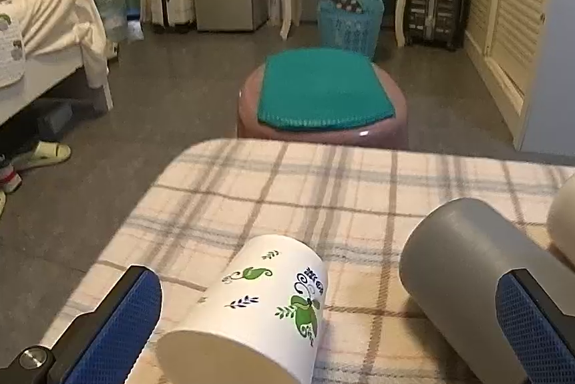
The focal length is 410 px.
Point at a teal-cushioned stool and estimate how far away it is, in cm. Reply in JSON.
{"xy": [321, 96], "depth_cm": 59.0}
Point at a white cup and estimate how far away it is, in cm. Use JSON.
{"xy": [240, 356], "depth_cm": 13.9}
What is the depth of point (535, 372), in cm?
7.9
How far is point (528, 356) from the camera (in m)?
0.084
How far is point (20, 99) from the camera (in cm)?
104.4
